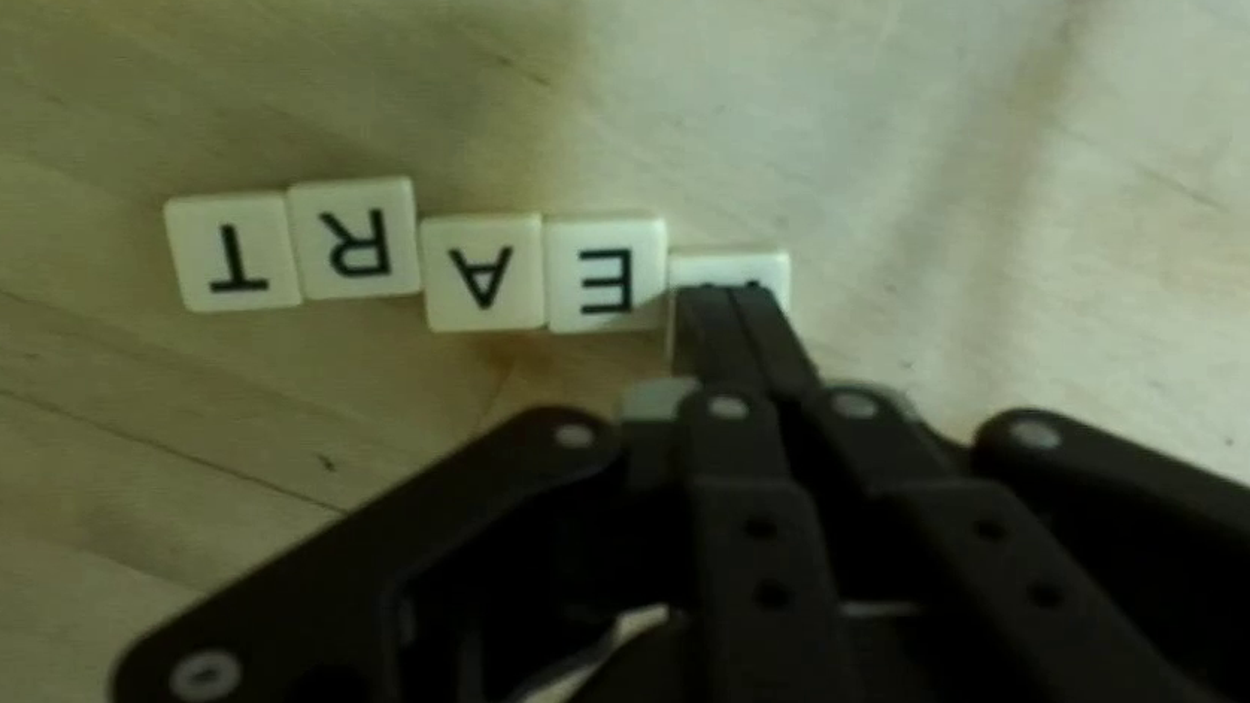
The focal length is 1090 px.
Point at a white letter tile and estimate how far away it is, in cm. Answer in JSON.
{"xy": [730, 267], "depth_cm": 17.0}
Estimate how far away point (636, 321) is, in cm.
17.4
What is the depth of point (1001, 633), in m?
0.084
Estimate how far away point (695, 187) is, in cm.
16.7
